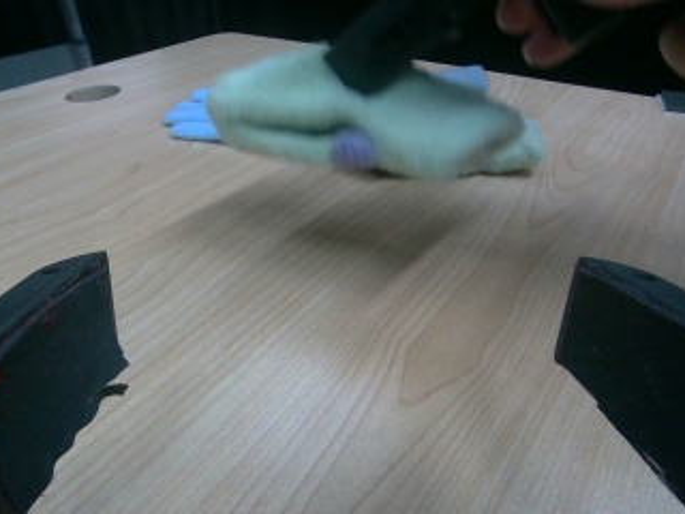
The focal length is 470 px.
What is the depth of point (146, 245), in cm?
22.5
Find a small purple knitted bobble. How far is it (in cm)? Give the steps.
Position in the image: (354, 155)
Opposite edges: (332, 149), (375, 149)
Size in pixels = 375 - 332 = 43 px
Real size: about 1.6 cm
Depth = focal length * real size / size in pixels = 470 * 1.6 / 43 = 17.5 cm
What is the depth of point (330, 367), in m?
0.162
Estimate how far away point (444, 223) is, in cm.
23.0
